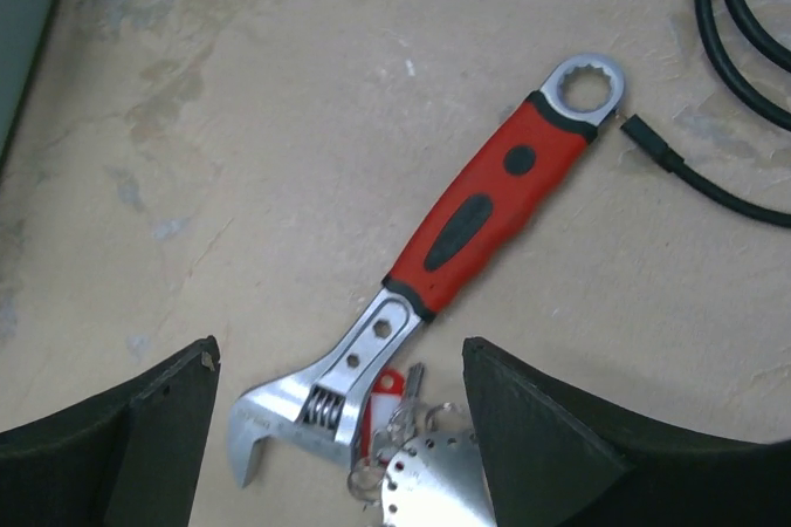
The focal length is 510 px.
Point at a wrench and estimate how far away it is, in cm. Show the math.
Location: (302, 409)
Edges: (244, 486), (624, 89)
Size in the image = sqrt((624 - 244)**2 + (486 - 89)**2) = 550 px
Actual size ~ 25.4 cm
Distance = focal length * actual size / size in the image = 510 * 25.4 / 550 = 23.6 cm
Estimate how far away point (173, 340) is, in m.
0.283
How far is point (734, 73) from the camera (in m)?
0.195
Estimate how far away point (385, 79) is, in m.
0.256
